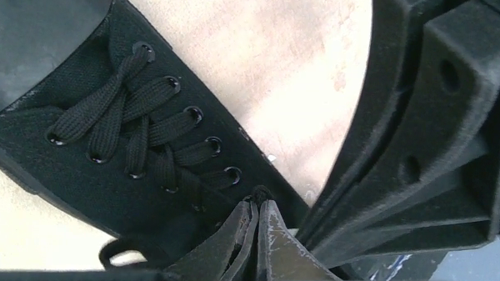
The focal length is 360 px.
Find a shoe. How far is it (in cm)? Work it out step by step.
Pixel: (65, 88)
Opposite edges: (12, 177), (161, 36)
Size in the image = sqrt((161 - 12)^2 + (177 - 36)^2) = 205 px
True size ≈ 8.4 cm
Distance from the camera = focal length * true size / size in the image = 360 * 8.4 / 205 = 14.8 cm
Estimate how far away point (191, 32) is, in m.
0.201
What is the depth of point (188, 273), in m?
0.074
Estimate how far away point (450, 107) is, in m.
0.082
